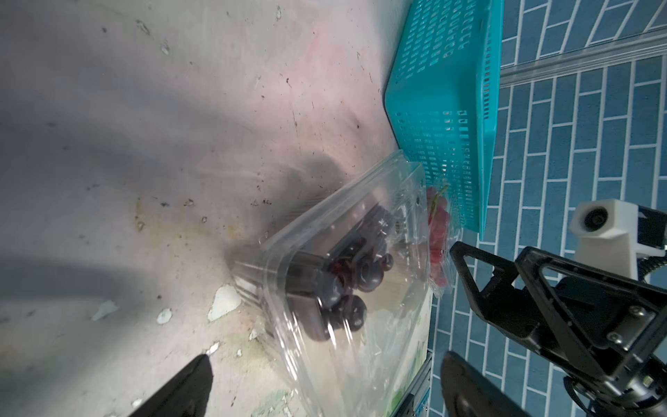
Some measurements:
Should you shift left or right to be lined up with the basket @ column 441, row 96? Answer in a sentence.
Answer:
In this image, the basket @ column 441, row 96 sits on the gripper's right.
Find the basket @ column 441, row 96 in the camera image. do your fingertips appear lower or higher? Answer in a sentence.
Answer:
The fingertips are lower in the camera image.
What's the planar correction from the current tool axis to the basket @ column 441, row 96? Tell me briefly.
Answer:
You'd move 0.115m to the right and 0.088m up.
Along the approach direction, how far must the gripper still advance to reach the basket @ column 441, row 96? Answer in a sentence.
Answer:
The remaining forward travel before the fingers are even with the basket @ column 441, row 96 is 0.200m.
